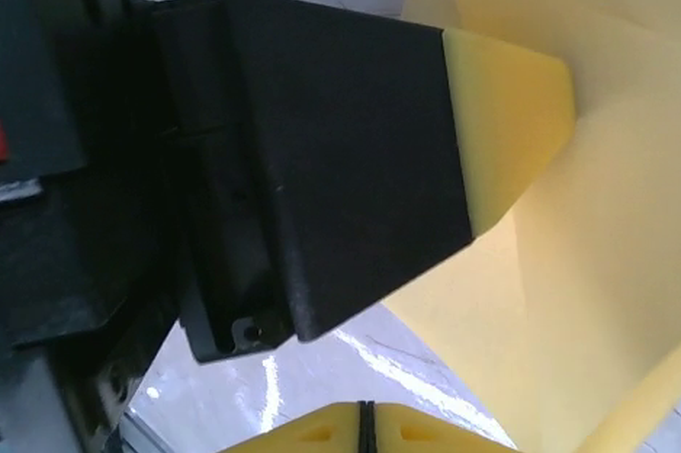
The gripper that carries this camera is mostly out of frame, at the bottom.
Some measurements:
Query: quick check: the yellow paper at (580, 317) left or right of the tool tip
[A] right [B] left
Result: [A] right
Query: How far off is the yellow paper at (580, 317) from whoever took this picture?
[A] 19.5 centimetres [B] 13.5 centimetres
Result: [B] 13.5 centimetres
